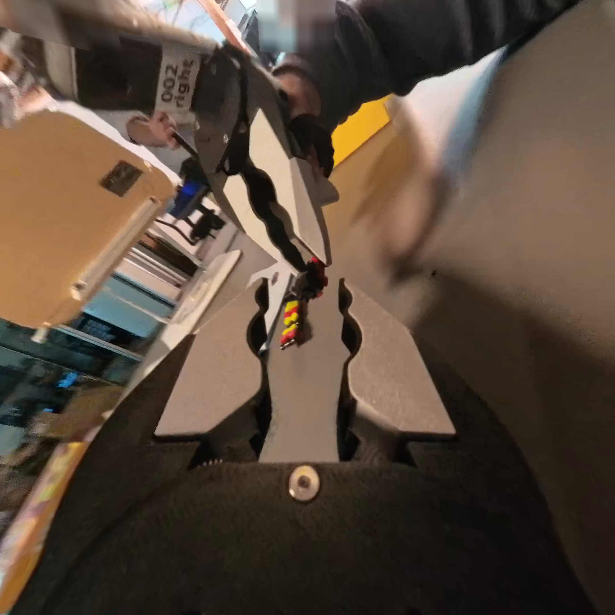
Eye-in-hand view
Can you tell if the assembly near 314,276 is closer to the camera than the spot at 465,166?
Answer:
yes
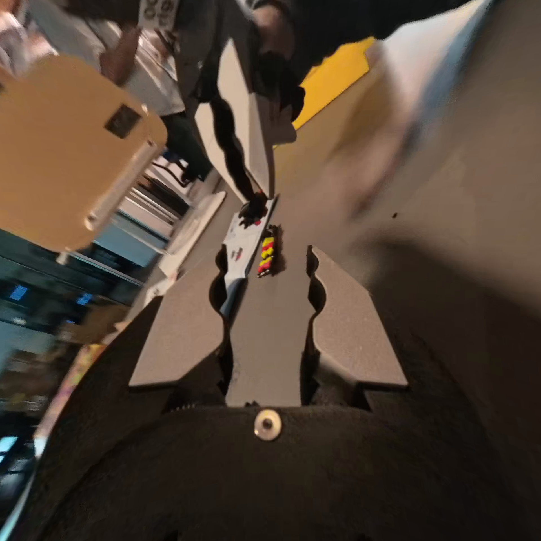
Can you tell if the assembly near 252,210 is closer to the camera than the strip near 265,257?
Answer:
yes
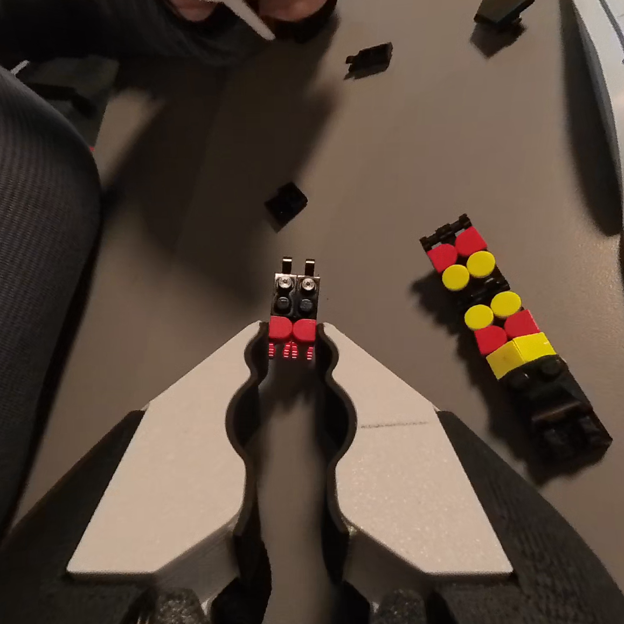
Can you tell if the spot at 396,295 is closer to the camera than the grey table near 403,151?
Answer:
yes
